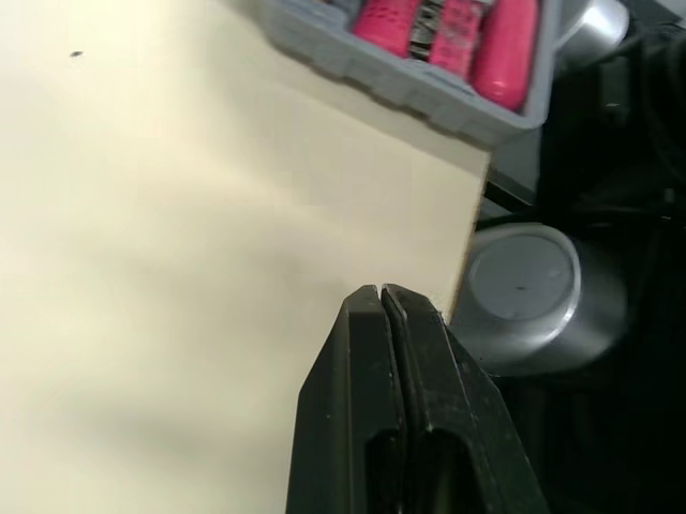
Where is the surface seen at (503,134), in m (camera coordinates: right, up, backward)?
(0.060, 0.047, -0.162)

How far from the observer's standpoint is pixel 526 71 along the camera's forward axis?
0.532 ft

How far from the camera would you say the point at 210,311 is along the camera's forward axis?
126mm

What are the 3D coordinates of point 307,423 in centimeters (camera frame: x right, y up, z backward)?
(-0.6, -2.5, -6.2)

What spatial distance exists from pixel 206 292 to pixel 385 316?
0.235 feet

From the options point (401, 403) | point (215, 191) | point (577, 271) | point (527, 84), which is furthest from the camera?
point (577, 271)

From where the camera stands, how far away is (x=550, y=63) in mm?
168

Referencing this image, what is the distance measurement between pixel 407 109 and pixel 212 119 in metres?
0.076

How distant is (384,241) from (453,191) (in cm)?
4.1

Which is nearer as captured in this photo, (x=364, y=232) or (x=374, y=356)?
(x=374, y=356)

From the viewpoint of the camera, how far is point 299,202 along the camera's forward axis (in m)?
0.147

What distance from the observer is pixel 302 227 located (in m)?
0.144

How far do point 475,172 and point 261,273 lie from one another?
101mm

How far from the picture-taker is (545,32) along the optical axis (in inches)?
6.79

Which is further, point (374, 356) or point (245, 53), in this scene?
point (245, 53)

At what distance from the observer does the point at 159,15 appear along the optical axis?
0.149m

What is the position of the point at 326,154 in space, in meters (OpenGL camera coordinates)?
(-0.007, 0.037, -0.156)

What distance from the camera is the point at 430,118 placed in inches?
6.38

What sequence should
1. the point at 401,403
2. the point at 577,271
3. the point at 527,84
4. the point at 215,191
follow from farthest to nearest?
the point at 577,271, the point at 527,84, the point at 215,191, the point at 401,403

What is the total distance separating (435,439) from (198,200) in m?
0.108

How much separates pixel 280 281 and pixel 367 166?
5.7 centimetres

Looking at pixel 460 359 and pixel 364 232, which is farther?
pixel 364 232

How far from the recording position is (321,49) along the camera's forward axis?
151mm
